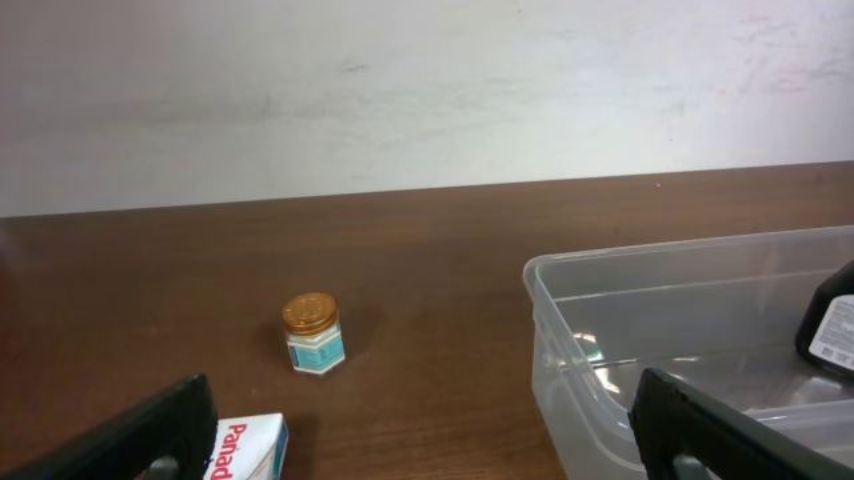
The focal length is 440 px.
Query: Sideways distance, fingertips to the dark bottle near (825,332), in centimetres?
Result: 27.5 centimetres right, roughly.
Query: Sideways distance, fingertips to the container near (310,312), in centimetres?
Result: 8.4 centimetres left, roughly.
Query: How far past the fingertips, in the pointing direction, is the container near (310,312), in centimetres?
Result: 18.5 centimetres forward.
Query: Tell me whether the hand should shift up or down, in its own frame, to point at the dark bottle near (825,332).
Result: It's down.
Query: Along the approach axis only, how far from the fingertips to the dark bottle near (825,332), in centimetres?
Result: About 16.8 centimetres, forward only.
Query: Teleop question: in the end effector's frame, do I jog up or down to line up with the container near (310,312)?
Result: It's down.
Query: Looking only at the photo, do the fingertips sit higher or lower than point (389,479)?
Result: The fingertips are higher in the photo.
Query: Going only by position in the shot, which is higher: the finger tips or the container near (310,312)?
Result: In the shot, the container near (310,312) appears higher than the finger tips.
